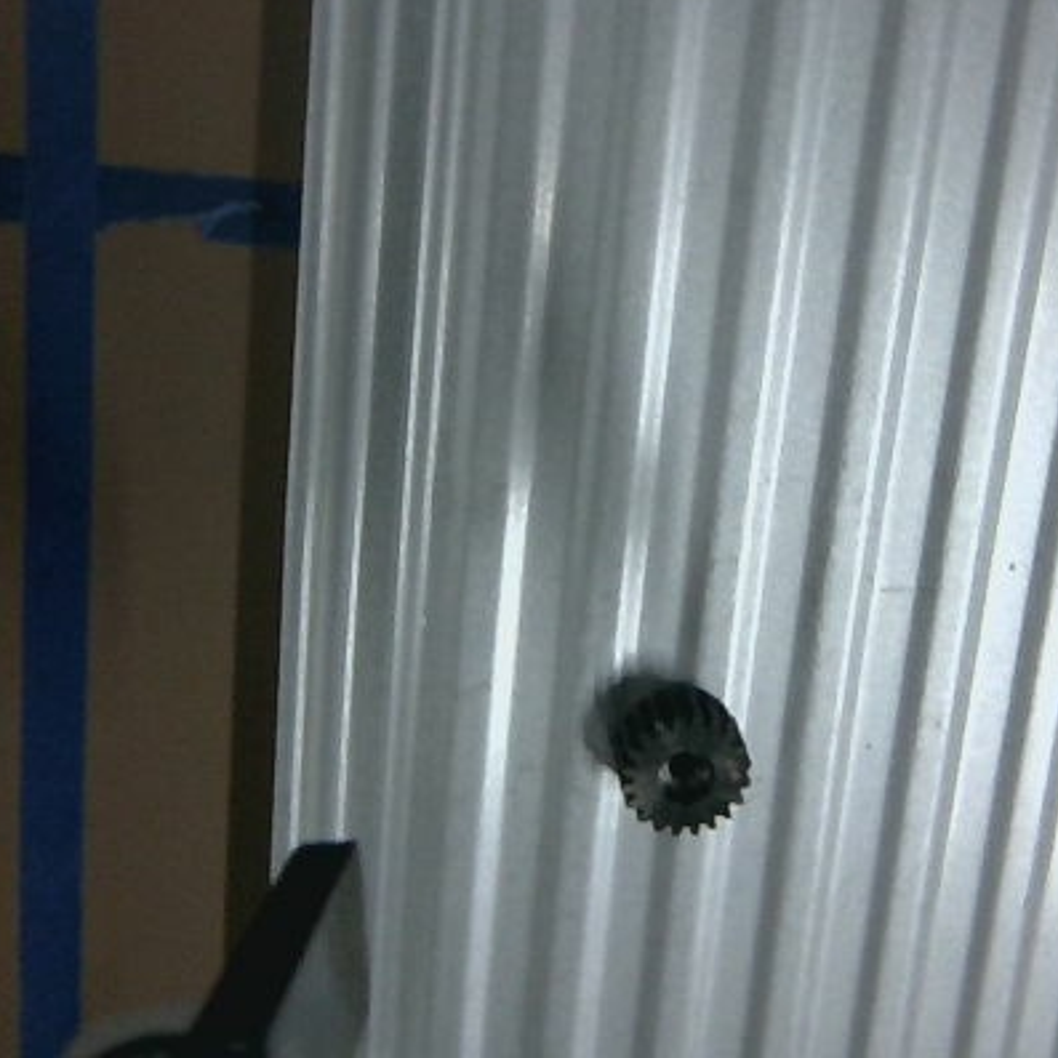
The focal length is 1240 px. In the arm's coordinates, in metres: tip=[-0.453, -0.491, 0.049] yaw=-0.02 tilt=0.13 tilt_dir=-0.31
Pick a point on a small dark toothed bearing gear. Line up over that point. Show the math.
Small dark toothed bearing gear: pixel (678, 752)
Where the gripper would land: (676, 740)
Gap right in the image ≈ 0.001 m
Gap up in the image ≈ -0.003 m
Image right, in the arm's axes = (cos(yaw), sin(yaw)) = (cos(-0.02), sin(-0.02)) = (1.000, -0.020)
Image up, in the arm's axes = (-sin(yaw), cos(yaw)) = (0.020, 1.000)
Move = gap right × image right + gap up × image up = 0.001 × (1.000, -0.020) + (-0.003) × (0.020, 1.000) = (0.001, -0.003) m
New position = tip + move = (-0.453, -0.491) + (0.001, -0.003) = (-0.452, -0.494) m
Length of the move = √(0.001² + (-0.003)²) = 0.003 m
Lined up before moving (within 0.02 m)? 0.003 < 0.02, so yes
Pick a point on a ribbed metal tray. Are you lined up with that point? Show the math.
Ribbed metal tray: pixel (875, 211)
Where the gripper would land: (676, 740)
Gap right in the image ≈ 0.035 m
Gap up in the image ≈ 0.083 m
Image right, in the arm's axes = (cos(yaw), sin(yaw)) = (cos(-0.02), sin(-0.02)) = (1.000, -0.020)
Image up, in the arm's axes = (-sin(yaw), cos(yaw)) = (0.020, 1.000)
Move = gap right × image right + gap up × image up = 0.035 × (1.000, -0.020) + 0.083 × (0.020, 1.000) = (0.037, 0.082) m
New position = tip + move = (-0.453, -0.491) + (0.037, 0.082) = (-0.416, -0.409) m
Length of the move = √(0.037² + 0.082²) = 0.090 m
Lined up (within 0.02 m)? 0.090 ≥ 0.02, so no
